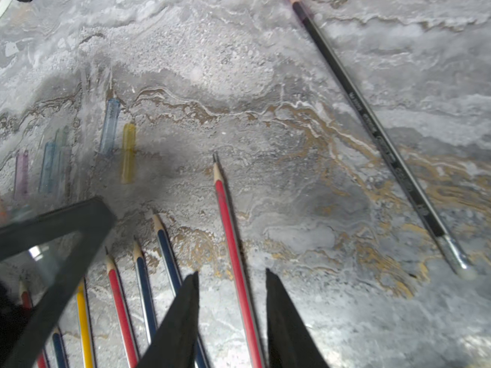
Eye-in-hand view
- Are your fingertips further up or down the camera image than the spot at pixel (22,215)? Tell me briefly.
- In the camera image, the fingertips appear further down.
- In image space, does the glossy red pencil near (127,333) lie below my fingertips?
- Yes.
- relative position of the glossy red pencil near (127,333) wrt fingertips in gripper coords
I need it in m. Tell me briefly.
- 0.080 m to the left, 0.110 m down and 0.045 m forward.
